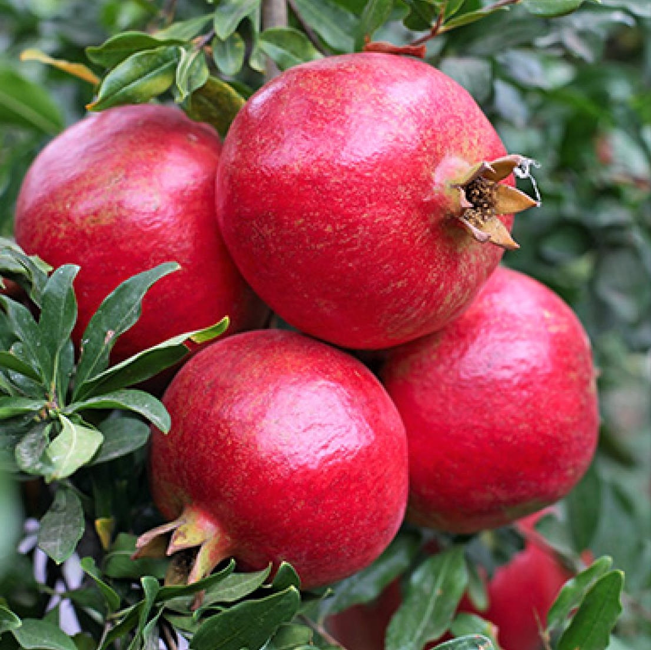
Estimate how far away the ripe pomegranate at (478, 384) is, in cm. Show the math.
Endpoints: (498, 267), (496, 527)
Real size ≈ 7.8 cm
Size in pixels = √((498 - 496)² + (527 - 267)²) = 260 px
Focal length ≈ 2430 px
Depth = focal length · real size / size in pixels = 2430 · 7.8 / 260 = 72.9 cm
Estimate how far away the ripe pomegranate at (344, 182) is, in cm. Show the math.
Endpoints: (361, 52), (361, 350)
Real size ≈ 8.5 cm
Size in pixels = 350 - 52 = 298 px
Depth = focal length · real size / size in pixels = 2430 · 8.5 / 298 = 69.3 cm
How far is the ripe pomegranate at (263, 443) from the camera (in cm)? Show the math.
Endpoints: (304, 336), (304, 590)
Real size ≈ 7.2 cm
Size in pixels = 590 - 336 = 254 px
Depth = focal length · real size / size in pixels = 2430 · 7.2 / 254 = 68.9 cm
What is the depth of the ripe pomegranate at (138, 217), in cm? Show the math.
Endpoints: (98, 112), (157, 344)
Real size ≈ 7.0 cm
Size in pixels = √((157 - 98)² + (344 - 112)²) = 239 px
Depth = focal length · real size / size in pixels = 2430 · 7.0 / 239 = 71.2 cm
